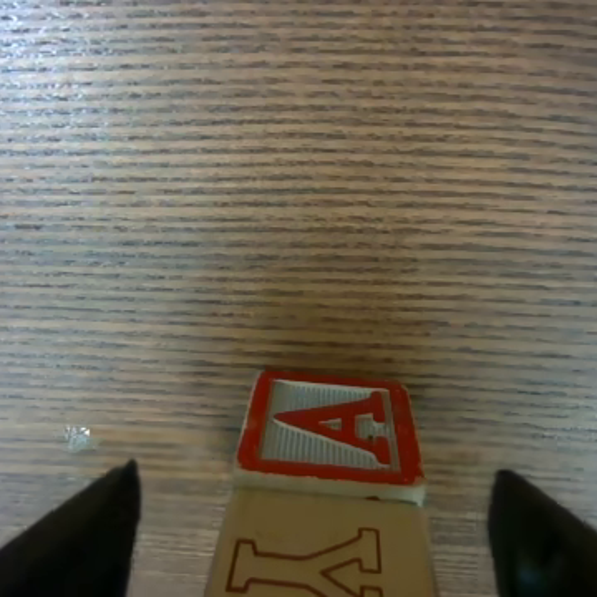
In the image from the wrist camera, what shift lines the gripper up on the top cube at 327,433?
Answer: 3 mm to the right / 12 mm up.
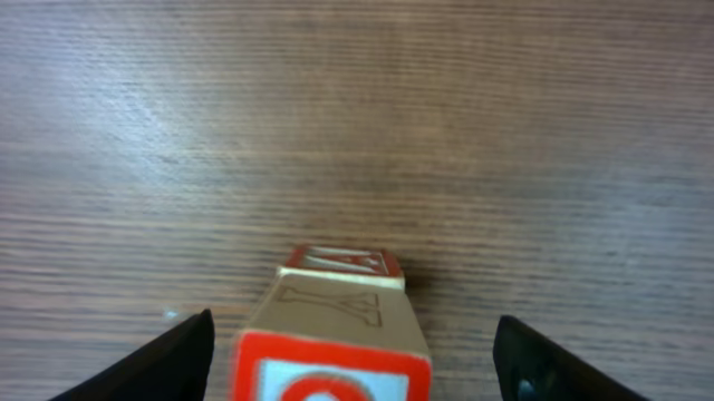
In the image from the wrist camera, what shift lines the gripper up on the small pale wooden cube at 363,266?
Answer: 3 mm to the right / 18 mm up.
